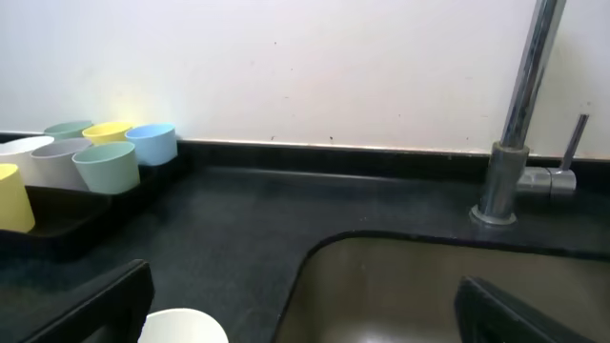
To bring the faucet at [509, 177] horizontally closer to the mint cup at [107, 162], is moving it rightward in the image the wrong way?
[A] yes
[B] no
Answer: [A] yes
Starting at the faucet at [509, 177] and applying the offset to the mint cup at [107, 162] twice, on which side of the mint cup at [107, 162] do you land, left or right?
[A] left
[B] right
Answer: [A] left
